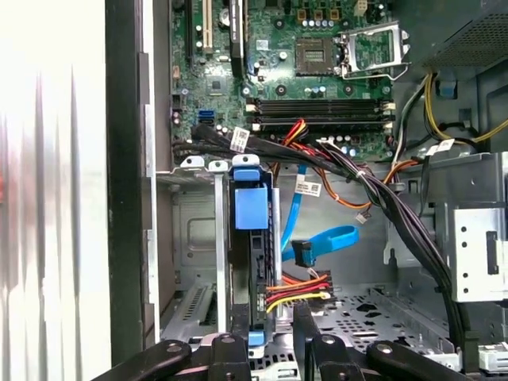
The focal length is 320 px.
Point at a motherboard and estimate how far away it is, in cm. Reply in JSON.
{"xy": [256, 63], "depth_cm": 33.6}
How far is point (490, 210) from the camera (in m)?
0.204
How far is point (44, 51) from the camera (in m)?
0.355
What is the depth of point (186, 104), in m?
0.342
